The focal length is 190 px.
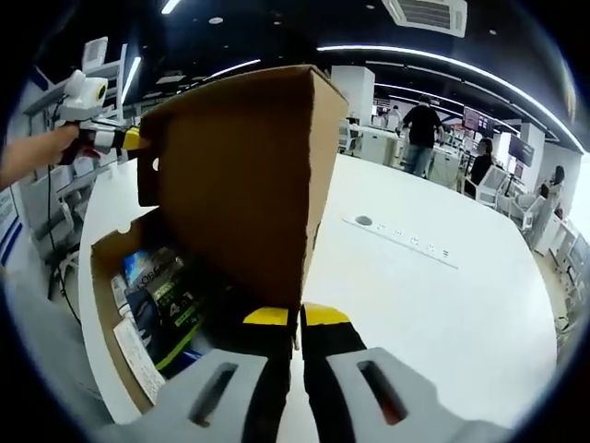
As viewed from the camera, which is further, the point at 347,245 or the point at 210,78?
the point at 210,78

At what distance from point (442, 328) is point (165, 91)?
24.860 feet

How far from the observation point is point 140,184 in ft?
0.771

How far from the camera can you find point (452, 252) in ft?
1.086

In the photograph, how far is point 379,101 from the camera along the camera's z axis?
5149mm

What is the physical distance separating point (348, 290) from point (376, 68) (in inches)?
241.89

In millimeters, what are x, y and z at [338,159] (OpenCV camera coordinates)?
(210, -288, 902)

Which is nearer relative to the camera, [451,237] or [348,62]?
[451,237]

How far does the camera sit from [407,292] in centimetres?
25.7

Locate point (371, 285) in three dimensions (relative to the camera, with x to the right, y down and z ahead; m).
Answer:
(0.119, 0.105, 0.273)

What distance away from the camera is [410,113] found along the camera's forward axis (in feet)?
6.566

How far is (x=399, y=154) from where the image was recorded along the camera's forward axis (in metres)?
2.855

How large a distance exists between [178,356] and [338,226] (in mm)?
370

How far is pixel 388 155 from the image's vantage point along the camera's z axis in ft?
9.351

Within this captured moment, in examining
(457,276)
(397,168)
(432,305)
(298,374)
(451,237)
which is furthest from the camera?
(397,168)

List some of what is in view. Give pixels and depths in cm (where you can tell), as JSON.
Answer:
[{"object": "box", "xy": [114, 277]}, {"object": "lid", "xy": [239, 175]}, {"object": "flush power strip", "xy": [406, 243], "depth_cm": 36.3}]

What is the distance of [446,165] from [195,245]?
10.037ft

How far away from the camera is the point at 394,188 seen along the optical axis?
2.042ft
